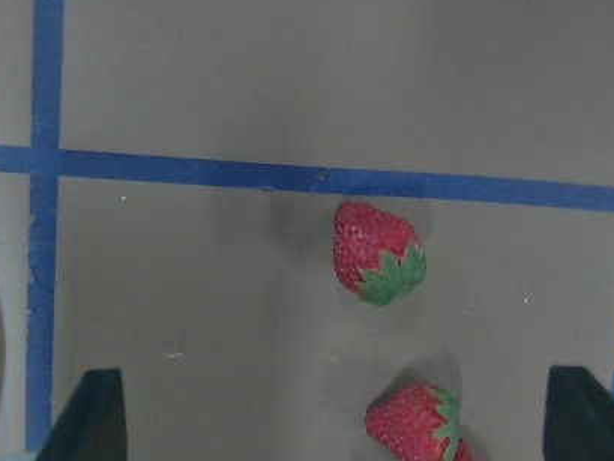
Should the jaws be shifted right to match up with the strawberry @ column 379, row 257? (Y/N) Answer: Y
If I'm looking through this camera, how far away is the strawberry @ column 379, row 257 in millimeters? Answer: Estimated at 242 mm.
